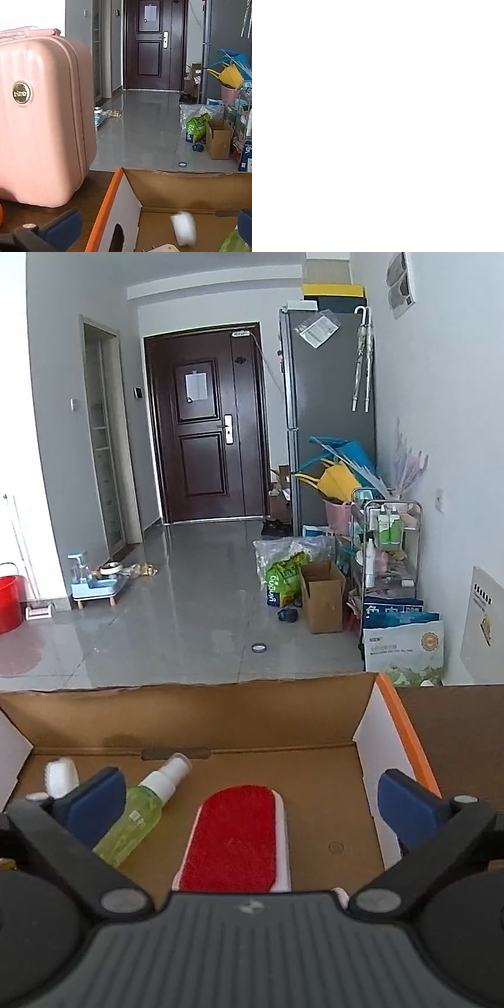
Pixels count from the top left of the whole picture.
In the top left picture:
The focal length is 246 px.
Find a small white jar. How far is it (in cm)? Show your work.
Pixel: (183, 229)
Opposite edges: (173, 232), (195, 226)
Span in the image = sqrt((195 - 173)^2 + (232 - 226)^2) = 23 px
Real span: about 2.8 cm
Depth = focal length * real span / span in the image = 246 * 2.8 / 23 = 29.9 cm
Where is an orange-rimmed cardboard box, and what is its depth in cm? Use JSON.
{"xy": [126, 204], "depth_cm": 29.1}
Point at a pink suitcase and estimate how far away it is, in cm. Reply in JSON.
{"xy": [7, 128], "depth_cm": 26.5}
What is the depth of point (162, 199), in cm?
33.4
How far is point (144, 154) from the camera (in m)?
2.258
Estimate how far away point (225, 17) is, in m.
2.402
